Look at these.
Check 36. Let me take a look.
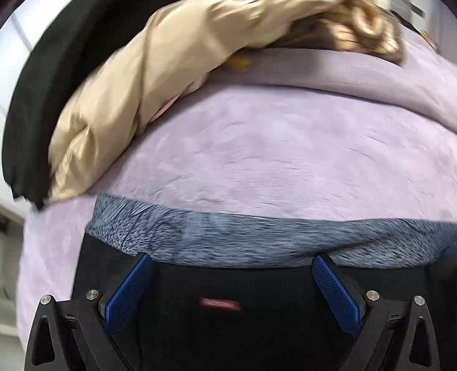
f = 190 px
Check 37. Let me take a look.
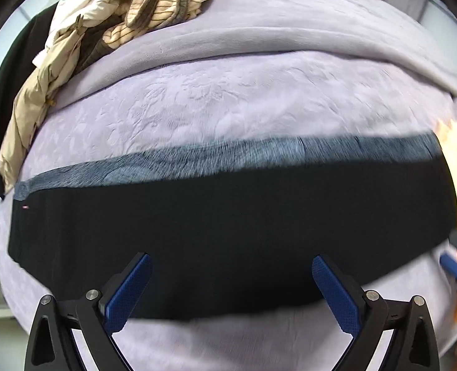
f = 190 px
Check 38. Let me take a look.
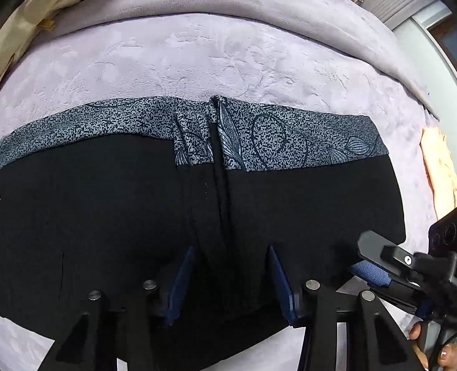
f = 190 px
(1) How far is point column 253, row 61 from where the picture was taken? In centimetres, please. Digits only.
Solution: 16.3
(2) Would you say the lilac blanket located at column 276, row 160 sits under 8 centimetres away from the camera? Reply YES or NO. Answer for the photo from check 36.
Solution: NO
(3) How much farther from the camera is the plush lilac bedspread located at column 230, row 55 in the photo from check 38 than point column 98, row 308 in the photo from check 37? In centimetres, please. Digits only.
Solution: 10.3
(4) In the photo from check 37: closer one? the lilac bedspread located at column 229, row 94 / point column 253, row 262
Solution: point column 253, row 262
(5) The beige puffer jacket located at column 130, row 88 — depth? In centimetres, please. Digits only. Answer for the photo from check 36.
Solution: 13.5
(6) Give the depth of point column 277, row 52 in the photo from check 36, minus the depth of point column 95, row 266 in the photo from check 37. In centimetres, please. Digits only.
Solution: 4.2
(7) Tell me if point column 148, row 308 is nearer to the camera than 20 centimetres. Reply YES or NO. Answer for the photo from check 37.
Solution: YES
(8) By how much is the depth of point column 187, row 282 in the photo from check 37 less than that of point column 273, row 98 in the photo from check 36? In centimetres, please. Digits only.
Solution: 3.7
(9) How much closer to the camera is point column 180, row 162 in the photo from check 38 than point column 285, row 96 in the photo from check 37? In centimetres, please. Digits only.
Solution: 5.7
